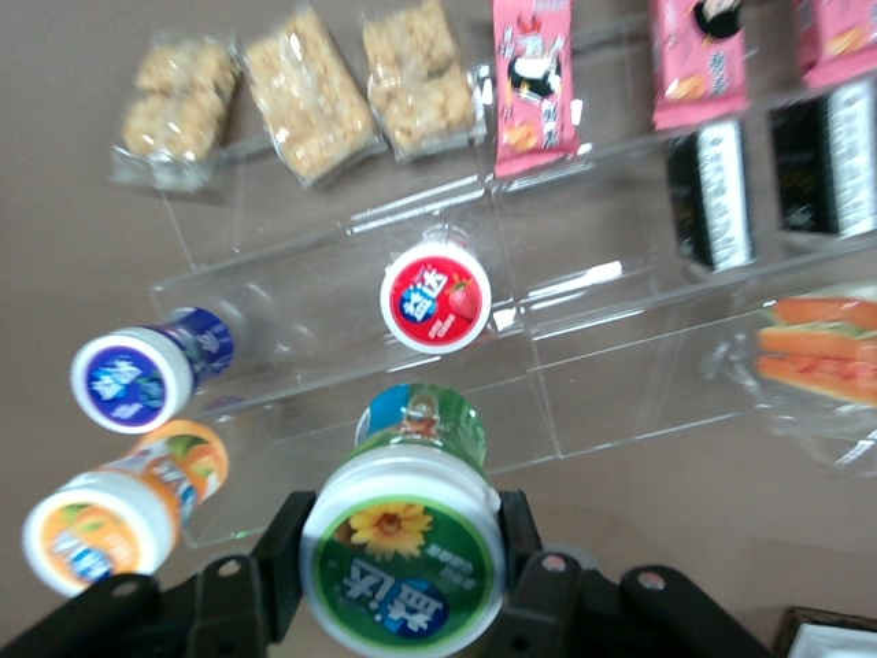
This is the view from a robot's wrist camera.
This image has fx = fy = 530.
(1) If a background remover erased everything farther away than the nearer of the green gum and the blue-lidded bottle at (134, 377), would the green gum survive?
(A) yes
(B) no
Solution: (A) yes
(2) If the orange bottle at (99, 522) stays put and the green gum is nudged sideways toward it, is the green gum nudged right or left?
(A) right
(B) left
Solution: (B) left
(3) Which way should the camera turn, right or left, for the blue-lidded bottle at (134, 377) to still be visible after whatever is at the centre of the current view has left the frame?
(A) right
(B) left
Solution: (B) left
(4) To stack the green gum on top of the orange bottle at (99, 522), which way across the picture must the green gum be moved, left or right?
(A) left
(B) right
Solution: (A) left
(5) Which side of the red-lidded bottle at (435, 299), right or left in the camera view, faces away from the blue-lidded bottle at (134, 377)?
(A) left
(B) right
Solution: (B) right
(6) If two balls were rolled at equal speed straight from the camera, one to the red-lidded bottle at (435, 299) and one to the green gum, which object would be hit later, the green gum or the red-lidded bottle at (435, 299)?
(A) the green gum
(B) the red-lidded bottle
Solution: (B) the red-lidded bottle
